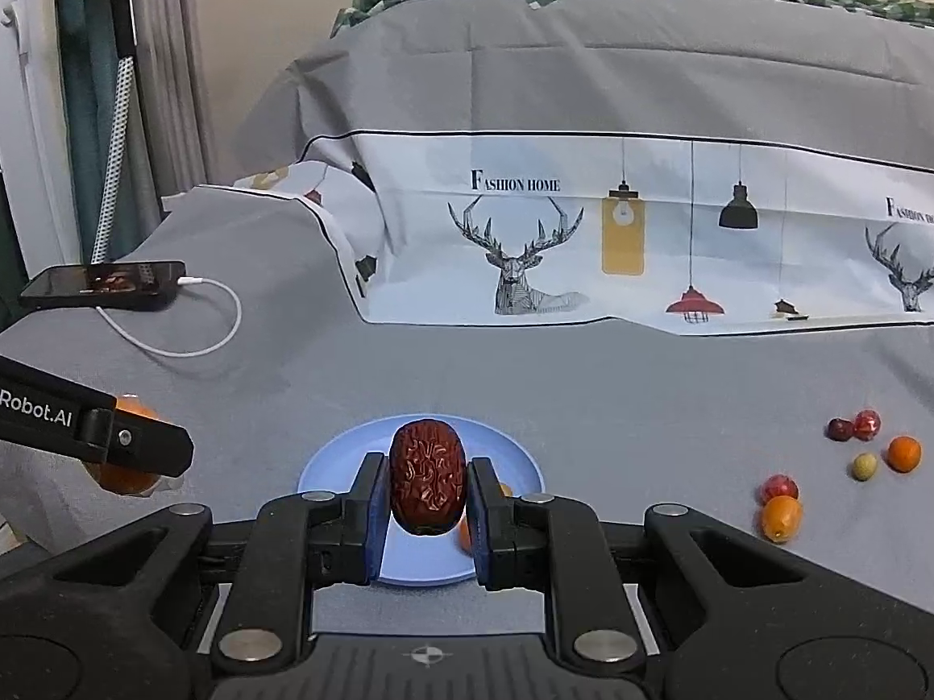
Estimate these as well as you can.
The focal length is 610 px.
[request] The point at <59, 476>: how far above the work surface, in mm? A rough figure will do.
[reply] It's 128 millimeters up.
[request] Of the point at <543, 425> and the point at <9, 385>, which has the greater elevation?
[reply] It's the point at <9, 385>.
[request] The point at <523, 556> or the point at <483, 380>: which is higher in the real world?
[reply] It's the point at <523, 556>.
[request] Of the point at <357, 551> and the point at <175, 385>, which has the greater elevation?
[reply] It's the point at <357, 551>.
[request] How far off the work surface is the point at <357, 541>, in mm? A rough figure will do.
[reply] Its height is 290 millimeters.
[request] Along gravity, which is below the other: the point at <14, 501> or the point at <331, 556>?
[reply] It's the point at <14, 501>.
